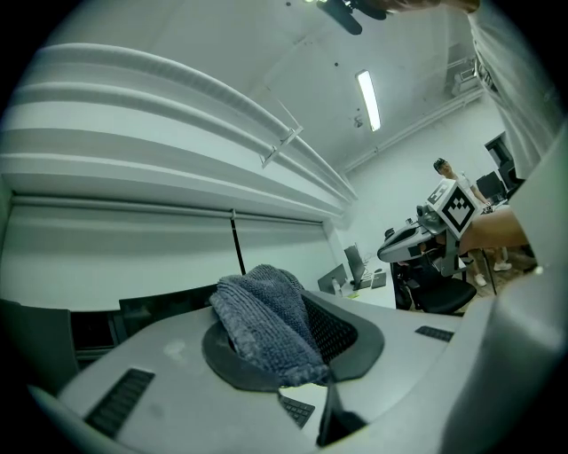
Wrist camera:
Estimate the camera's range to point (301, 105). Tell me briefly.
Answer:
Point (301, 105) has a depth from the camera of 1.592 metres.
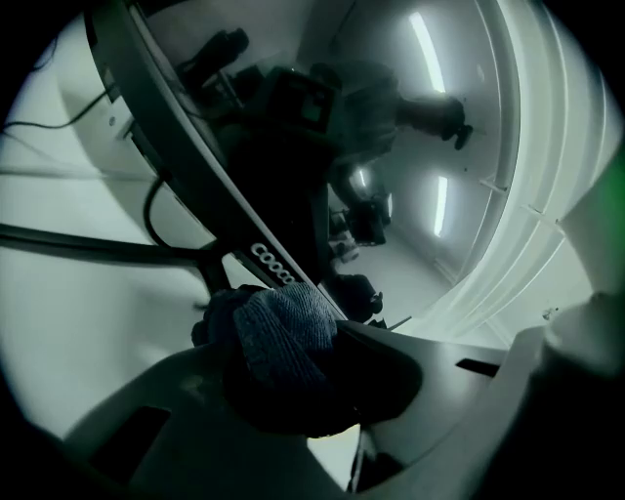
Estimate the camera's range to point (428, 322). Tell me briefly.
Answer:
Point (428, 322) has a depth from the camera of 2.103 metres.
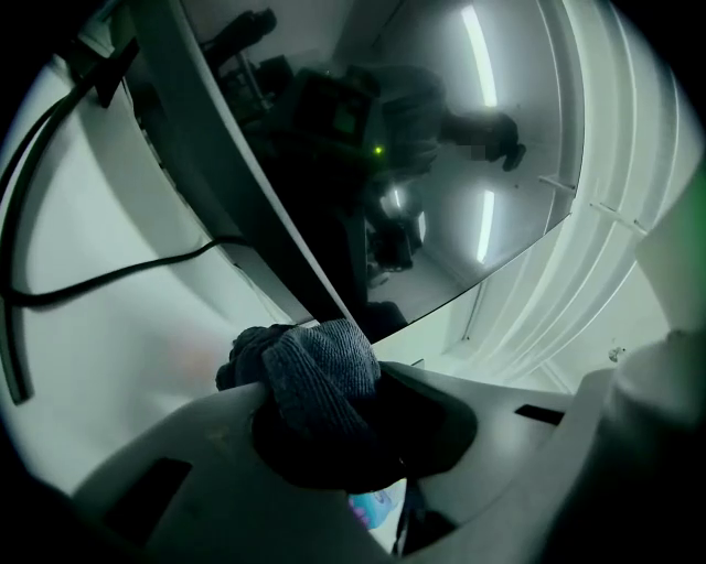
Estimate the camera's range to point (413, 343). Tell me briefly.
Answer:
Point (413, 343) has a depth from the camera of 1.138 metres.
